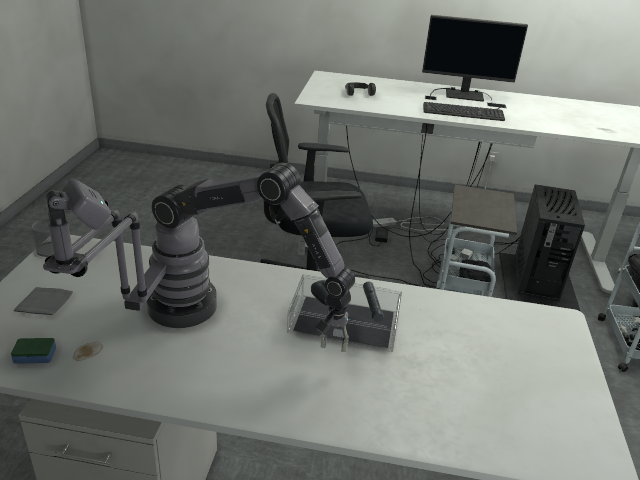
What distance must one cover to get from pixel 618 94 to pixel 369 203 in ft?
5.914

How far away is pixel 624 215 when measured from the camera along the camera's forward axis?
4.443m

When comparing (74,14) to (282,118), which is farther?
(74,14)

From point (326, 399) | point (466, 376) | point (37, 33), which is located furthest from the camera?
point (37, 33)

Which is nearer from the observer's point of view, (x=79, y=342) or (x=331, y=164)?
(x=79, y=342)

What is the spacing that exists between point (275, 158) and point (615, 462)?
3.603m

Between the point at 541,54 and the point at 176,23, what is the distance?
2499mm

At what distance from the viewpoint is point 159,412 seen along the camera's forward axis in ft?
4.825

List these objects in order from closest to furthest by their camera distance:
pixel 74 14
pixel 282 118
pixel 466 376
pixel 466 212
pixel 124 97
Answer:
pixel 466 376 < pixel 466 212 < pixel 282 118 < pixel 74 14 < pixel 124 97

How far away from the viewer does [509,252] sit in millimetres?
3898

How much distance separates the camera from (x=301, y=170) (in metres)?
4.684

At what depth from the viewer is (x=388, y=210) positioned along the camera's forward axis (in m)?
4.277

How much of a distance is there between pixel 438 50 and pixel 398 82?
0.346 m

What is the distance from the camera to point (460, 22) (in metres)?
3.415

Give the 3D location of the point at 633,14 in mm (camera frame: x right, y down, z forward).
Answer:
(1951, -1403, 3778)

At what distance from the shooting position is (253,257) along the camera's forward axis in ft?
12.007

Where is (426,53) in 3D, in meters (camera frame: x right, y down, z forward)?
(0.619, -1.085, 3.531)

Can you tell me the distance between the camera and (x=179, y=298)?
170.9 centimetres

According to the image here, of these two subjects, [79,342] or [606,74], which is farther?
[606,74]

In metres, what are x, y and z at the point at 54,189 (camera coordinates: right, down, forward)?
(-1.848, -0.352, 4.226)

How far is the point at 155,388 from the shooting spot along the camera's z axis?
153.6 centimetres

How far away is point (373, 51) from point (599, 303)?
2.170 meters

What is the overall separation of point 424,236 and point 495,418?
253.5 centimetres
